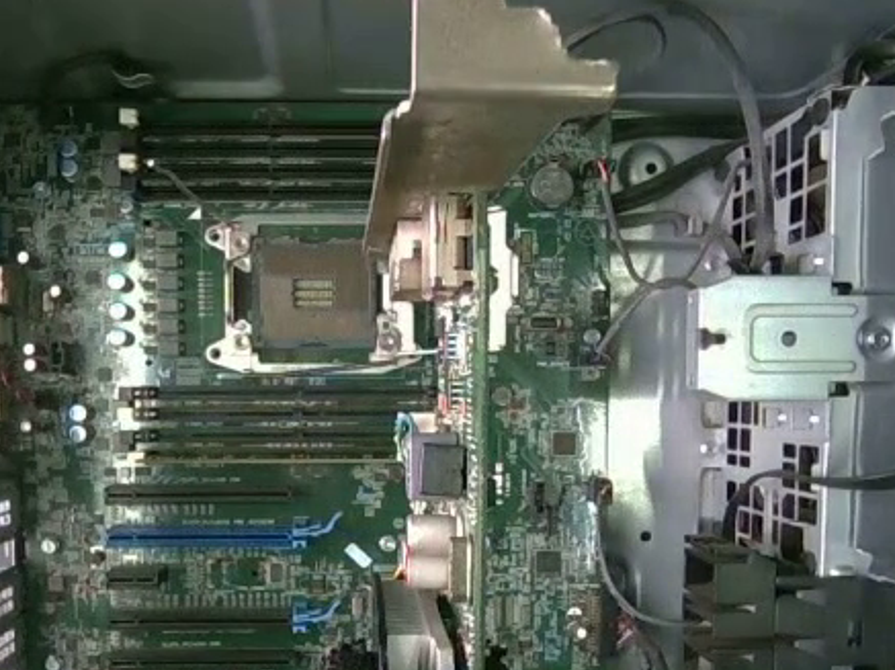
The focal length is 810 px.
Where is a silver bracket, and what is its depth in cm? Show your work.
Position in the image: (775, 337)
Opposite edges: (799, 277), (799, 398)
Span in the image = 398 - 277 = 121 px
Actual span ~ 4.7 cm
Distance from the camera = focal length * actual span / span in the image = 810 * 4.7 / 121 = 31.5 cm
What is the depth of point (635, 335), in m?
0.403
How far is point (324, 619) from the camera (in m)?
0.386
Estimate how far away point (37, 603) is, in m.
0.393
